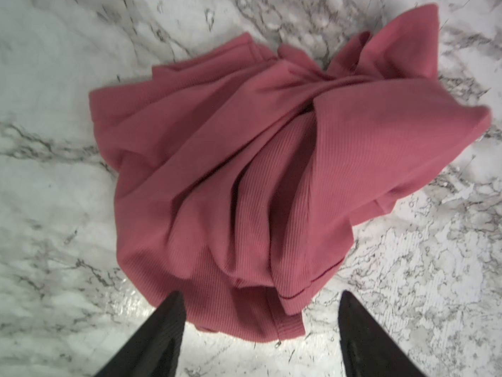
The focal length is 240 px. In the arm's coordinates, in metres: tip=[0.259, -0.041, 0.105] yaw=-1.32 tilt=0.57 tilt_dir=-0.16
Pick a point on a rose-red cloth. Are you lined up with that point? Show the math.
Rose-red cloth: pixel (260, 150)
Going straight down, the gripper lands at: (229, 253)
Offset right in the picture ≈ 0.017 m
Offset up in the picture ≈ 0.065 m
Picture right, in the arm's axes = (cos(yaw), sin(yaw)) = (cos(-1.32), sin(-1.32)) = (0.248, -0.969)
Picture up, in the arm's axes = (-sin(yaw), cos(yaw)) = (0.969, 0.248)
Move = offset right · picture right + offset up · picture up = 0.017 · (0.248, -0.969) + 0.065 · (0.969, 0.248) = (0.067, 0.000) m
Goal = tip + move = (0.259, -0.041) + (0.067, 0.000) = (0.326, -0.041) m
Distance to move = √(0.067² + 0.000²) = 0.067 m
Lined up (within 0.02 m)? 0.067 ≥ 0.02, so no
